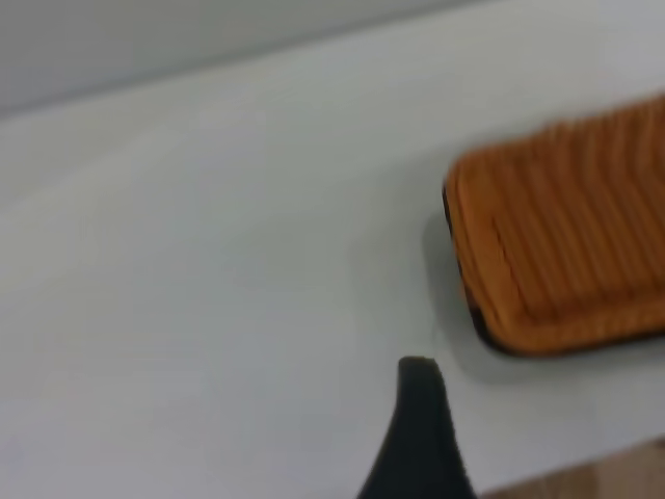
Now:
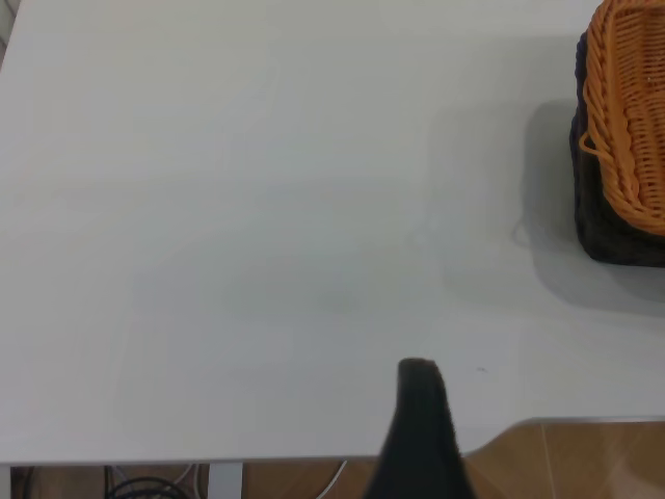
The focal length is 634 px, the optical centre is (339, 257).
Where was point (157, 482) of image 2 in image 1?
out of view
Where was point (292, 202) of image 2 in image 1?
[248, 365]
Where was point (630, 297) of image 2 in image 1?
[535, 373]
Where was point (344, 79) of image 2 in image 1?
[262, 240]
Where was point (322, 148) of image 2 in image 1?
[260, 309]
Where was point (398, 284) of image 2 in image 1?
[353, 414]
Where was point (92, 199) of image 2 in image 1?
[79, 412]
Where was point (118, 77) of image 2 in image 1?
[69, 292]
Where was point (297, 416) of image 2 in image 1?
out of view
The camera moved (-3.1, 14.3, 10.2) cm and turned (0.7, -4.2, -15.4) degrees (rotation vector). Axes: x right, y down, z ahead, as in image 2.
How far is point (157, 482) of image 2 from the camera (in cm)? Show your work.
Match in image 1: out of view, so can't triangulate
Depth ≈ 126.8 cm
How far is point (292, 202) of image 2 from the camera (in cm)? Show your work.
Match in image 1: (248, 365)
Lens distortion: small
With the camera's turn undone = (248, 365) rotated by (-0.7, 4.2, 15.4) degrees = (268, 350)
Parallax in y = 350 - 202 = 148 px
Pixels from centre = 350 - 257 = 93 px
Depth = (focal length * move down - pixels from centre * move ahead) / parallax = (634 * 14.3 - 93 * 10.2) / 148 = (9066.2 - 948.6) / 148 = 8117.6 / 148 = 54.8 cm
